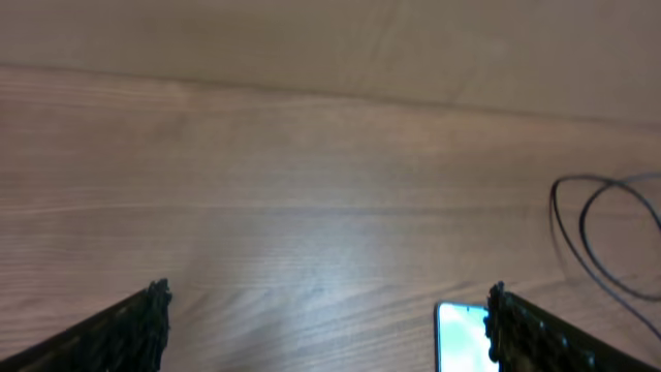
Can you tell how far the point at [86, 43] is from the camera?
A: 133.5 centimetres B: 36.7 centimetres C: 70.0 centimetres
Answer: B
The point at [517, 184] is how far from the camera?
A: 21.9 centimetres B: 47.9 centimetres C: 10.0 centimetres D: 4.6 centimetres
Answer: B
how much further is the point at [286, 82] than the point at [544, 354] from the cam
A: 12.7 centimetres B: 63.1 centimetres C: 21.7 centimetres D: 37.0 centimetres
Answer: D
what's the gap in depth from the point at [167, 256] to the point at [230, 67]
A: 7.1 centimetres B: 3.5 centimetres C: 14.5 centimetres D: 1.7 centimetres
Answer: A
how far is it the point at [86, 43] to the point at [286, 82]
A: 22.6 centimetres B: 34.7 centimetres
Answer: A
From where this photo was taken, how far away is the point at [17, 36]?
A: 4.8 centimetres B: 9.3 centimetres C: 35.4 centimetres D: 18.2 centimetres
Answer: C
The point at [544, 354] from the point at [17, 36], distance?
A: 104.1 centimetres B: 51.2 centimetres C: 25.2 centimetres D: 211.4 centimetres
Answer: B
